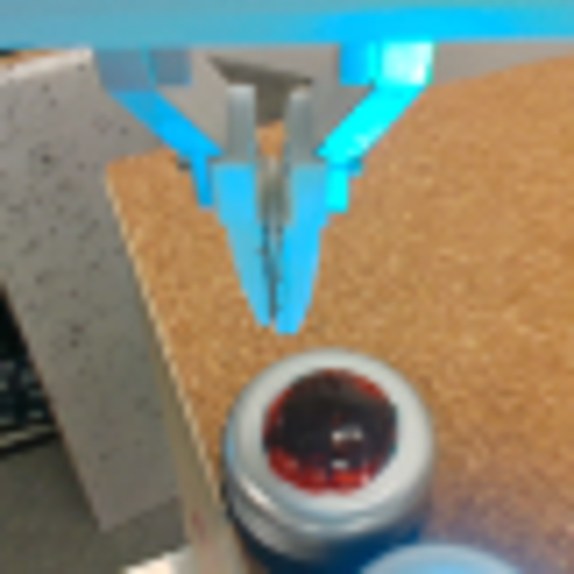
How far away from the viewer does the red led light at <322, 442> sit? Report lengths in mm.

224 millimetres

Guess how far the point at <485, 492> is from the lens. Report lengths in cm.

25.8 centimetres

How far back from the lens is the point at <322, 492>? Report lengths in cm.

21.8 centimetres

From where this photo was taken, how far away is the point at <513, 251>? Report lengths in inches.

13.2 inches

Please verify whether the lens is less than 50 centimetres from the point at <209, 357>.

yep

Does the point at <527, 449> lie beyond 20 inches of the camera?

nope

